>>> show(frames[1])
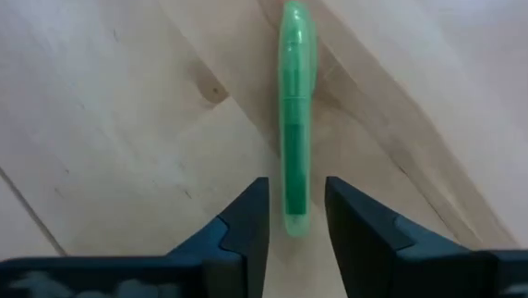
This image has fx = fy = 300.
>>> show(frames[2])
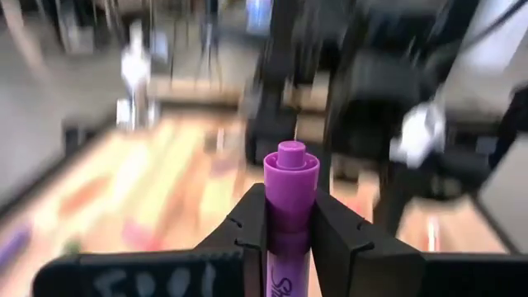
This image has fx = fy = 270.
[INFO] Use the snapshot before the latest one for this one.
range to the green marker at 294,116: 11.6 cm
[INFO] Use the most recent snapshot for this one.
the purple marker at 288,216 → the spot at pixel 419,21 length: 18.4 cm
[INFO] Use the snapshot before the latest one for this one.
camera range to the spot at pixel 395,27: 12.7 cm
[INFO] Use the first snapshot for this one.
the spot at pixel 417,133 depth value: 12.5 cm
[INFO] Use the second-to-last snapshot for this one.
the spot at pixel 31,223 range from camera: 11.9 cm
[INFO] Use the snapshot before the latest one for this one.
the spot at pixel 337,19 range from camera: 12.6 cm
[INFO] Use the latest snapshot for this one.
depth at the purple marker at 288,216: 8.8 cm
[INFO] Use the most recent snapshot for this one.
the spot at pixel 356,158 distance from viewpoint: 21.5 cm
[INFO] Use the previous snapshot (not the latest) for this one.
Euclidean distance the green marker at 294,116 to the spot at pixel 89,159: 8.2 cm
